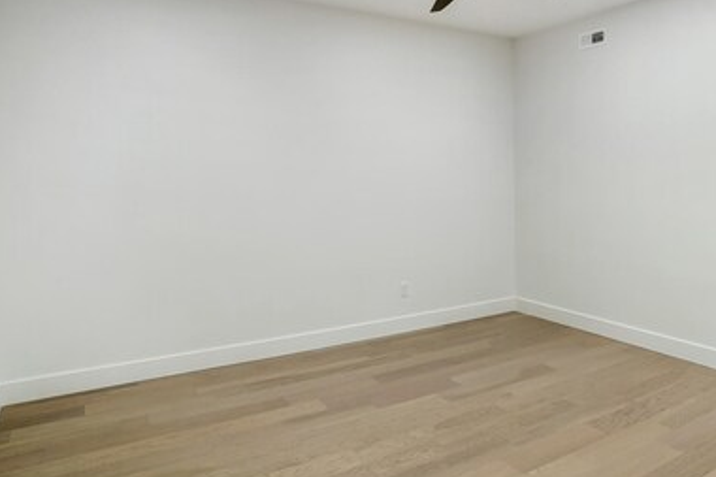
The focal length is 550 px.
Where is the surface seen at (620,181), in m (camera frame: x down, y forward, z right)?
(-0.44, 4.07, 2.10)

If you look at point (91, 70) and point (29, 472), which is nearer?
point (29, 472)

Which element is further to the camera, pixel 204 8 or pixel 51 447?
pixel 204 8

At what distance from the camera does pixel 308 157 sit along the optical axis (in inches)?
169

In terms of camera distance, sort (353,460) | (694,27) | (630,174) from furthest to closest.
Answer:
(630,174), (694,27), (353,460)

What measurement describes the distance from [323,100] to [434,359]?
214 cm

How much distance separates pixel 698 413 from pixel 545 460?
105cm

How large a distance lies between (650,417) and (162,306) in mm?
3110

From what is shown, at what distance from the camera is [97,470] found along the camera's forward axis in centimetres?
285

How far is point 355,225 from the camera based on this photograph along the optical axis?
451cm

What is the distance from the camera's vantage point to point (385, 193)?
4.60m

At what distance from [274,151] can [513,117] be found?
94.4 inches

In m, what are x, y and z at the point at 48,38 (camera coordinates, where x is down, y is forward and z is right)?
(-1.23, 3.55, -1.84)

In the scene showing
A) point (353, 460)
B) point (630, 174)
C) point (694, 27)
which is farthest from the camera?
point (630, 174)

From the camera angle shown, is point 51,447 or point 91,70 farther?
point 91,70

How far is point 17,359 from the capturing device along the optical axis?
12.1 feet

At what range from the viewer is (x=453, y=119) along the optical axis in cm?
483

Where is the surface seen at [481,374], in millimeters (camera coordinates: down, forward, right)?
(901, 3697, 843)

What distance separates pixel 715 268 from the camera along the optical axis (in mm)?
3459

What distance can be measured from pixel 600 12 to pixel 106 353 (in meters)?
4.34

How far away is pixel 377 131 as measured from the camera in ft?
14.8

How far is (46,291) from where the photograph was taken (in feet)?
12.2

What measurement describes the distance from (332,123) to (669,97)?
2.57m
